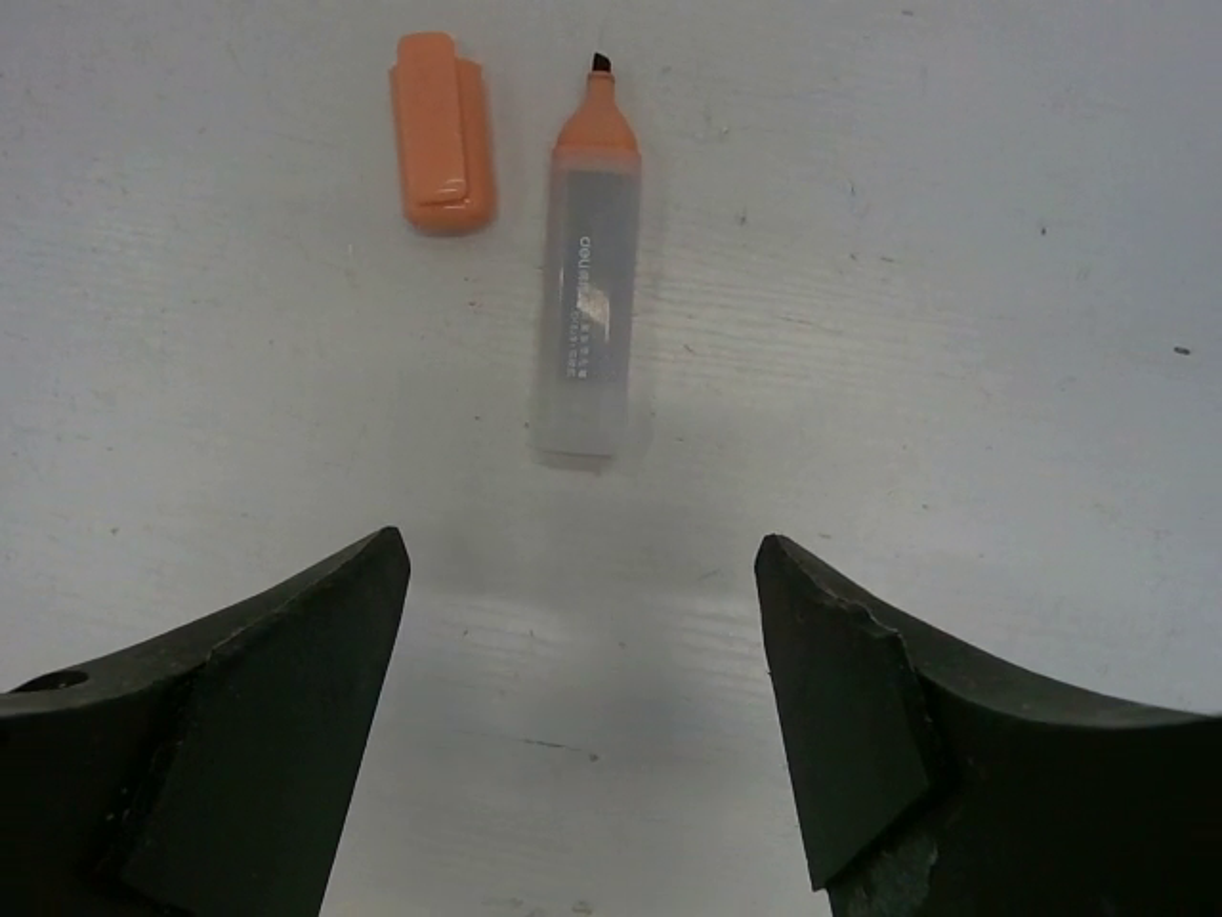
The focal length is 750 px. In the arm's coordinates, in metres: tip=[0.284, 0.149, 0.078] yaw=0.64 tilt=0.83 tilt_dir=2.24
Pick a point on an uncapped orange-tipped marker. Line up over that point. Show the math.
Uncapped orange-tipped marker: at (590, 287)
Spot straight below the gripper: (596, 515)
Gap right in the image ≈ -0.001 m
Gap up in the image ≈ 0.062 m
Image right, in the arm's axes = (cos(yaw), sin(yaw)) = (cos(0.64), sin(0.64)) = (0.802, 0.597)
Image up, in the arm's axes = (-sin(yaw), cos(yaw)) = (-0.597, 0.802)
Move = gap right × image right + gap up × image up = -0.001 × (0.802, 0.597) + 0.062 × (-0.597, 0.802) = (-0.038, 0.049) m
New position = tip + move = (0.284, 0.149) + (-0.038, 0.049) = (0.246, 0.198) m
Distance to move = √((-0.038)² + 0.049²) = 0.062 m
Already lined up (within 0.02 m)? 0.062 ≥ 0.02, so no
